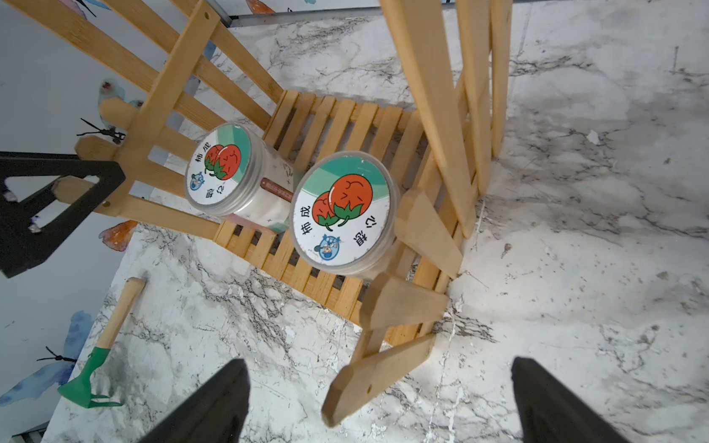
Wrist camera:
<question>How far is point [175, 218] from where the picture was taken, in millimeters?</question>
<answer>321 mm.</answer>
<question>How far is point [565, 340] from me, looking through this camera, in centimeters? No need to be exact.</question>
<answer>21 cm.</answer>
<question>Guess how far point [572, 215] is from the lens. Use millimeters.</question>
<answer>225 mm.</answer>
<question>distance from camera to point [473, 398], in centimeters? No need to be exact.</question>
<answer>22 cm.</answer>
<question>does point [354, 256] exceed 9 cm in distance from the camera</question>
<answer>Yes.</answer>
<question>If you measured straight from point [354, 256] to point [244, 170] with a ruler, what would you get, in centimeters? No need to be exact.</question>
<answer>13 cm.</answer>
